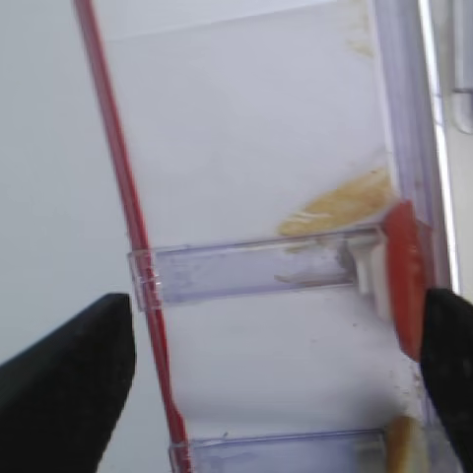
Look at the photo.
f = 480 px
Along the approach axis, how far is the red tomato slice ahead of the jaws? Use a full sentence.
The red tomato slice lies ahead of the gripper tips, along the gripper axis, by 10.7cm.
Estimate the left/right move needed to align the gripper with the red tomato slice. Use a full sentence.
I need to move sideways to line up with the red tomato slice, and the move is 6.3cm right.
